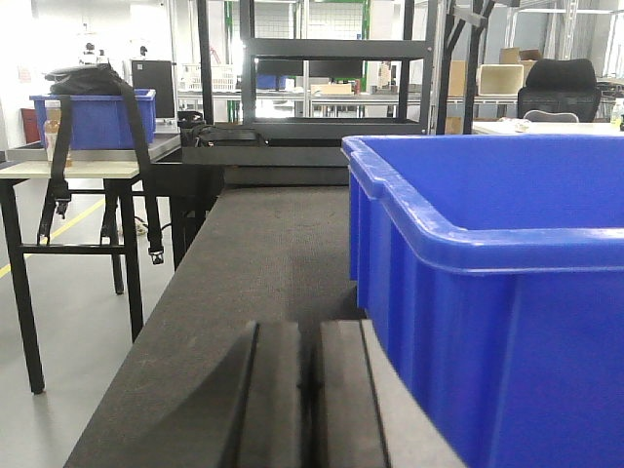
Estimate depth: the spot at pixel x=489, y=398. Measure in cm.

About 24.0 cm.

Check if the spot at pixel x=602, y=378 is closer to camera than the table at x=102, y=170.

Yes.

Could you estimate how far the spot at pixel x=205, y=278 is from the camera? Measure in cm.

About 59.9 cm.

